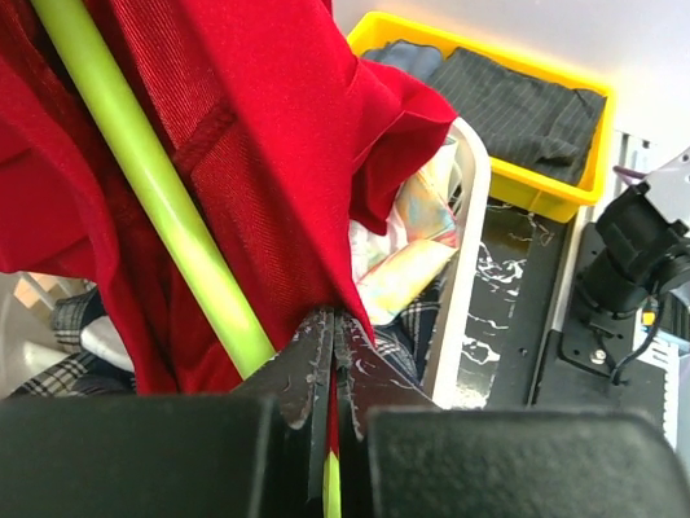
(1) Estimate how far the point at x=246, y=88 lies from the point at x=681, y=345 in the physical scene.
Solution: Roughly 22.2in in a straight line.
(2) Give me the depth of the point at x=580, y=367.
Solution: Around 19.7in.
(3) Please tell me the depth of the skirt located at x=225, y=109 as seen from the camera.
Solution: Close to 5.2in.
